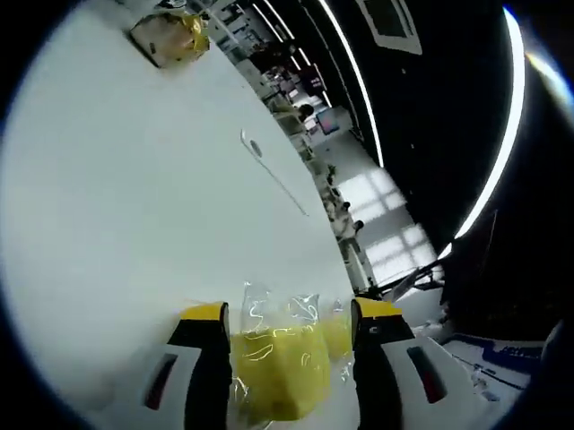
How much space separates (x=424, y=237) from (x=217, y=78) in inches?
215.52

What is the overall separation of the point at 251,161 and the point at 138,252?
0.878 feet

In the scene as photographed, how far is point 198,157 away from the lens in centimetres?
18.0

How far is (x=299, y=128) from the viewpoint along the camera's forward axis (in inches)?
107.08

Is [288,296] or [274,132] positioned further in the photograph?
[274,132]

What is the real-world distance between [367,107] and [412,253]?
394.9 cm

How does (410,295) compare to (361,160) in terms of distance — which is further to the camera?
(361,160)

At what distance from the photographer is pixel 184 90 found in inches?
7.64

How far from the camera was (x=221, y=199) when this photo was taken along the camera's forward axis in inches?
7.50

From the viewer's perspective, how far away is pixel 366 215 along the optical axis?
5.159m

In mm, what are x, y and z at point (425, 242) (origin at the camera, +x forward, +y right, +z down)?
(4129, 3616, 733)

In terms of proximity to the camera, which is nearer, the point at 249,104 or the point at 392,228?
the point at 249,104

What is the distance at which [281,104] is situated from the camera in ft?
8.696

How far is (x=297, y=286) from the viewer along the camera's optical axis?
0.890ft

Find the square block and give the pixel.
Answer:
[280, 369]

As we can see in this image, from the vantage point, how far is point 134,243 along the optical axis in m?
0.083

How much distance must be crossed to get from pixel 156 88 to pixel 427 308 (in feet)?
17.397

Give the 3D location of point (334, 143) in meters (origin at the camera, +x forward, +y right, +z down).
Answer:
(6.655, 1.625, -2.670)
